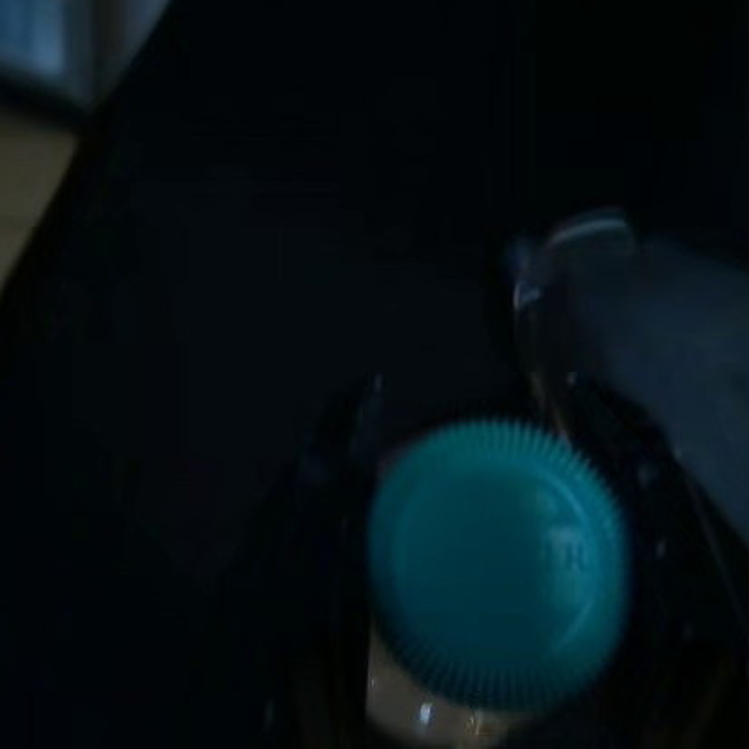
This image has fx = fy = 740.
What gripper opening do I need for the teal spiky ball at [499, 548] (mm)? Approximately 27 mm.
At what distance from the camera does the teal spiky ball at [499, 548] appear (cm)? Around 7.6 cm.
